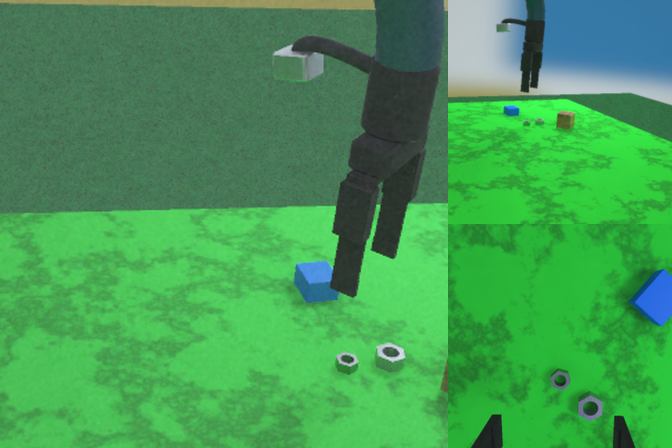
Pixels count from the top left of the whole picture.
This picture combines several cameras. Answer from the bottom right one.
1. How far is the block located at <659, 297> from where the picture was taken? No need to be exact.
9 in
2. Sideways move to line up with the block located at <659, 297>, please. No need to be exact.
Right 4 in
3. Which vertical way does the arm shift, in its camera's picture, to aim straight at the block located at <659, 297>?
Up
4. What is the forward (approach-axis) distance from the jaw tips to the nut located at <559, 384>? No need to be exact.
4 in
